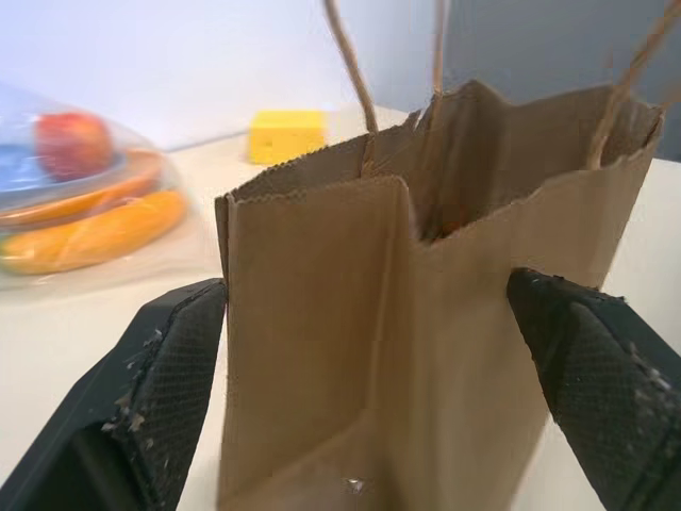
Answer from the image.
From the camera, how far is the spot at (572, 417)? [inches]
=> 3.0 inches.
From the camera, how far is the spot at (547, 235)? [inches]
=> 4.4 inches.
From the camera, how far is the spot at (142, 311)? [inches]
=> 3.0 inches.
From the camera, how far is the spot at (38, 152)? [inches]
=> 15.3 inches.
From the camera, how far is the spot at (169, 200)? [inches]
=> 15.6 inches.
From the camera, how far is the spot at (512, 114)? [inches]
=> 6.8 inches.
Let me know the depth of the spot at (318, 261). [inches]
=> 4.0 inches.
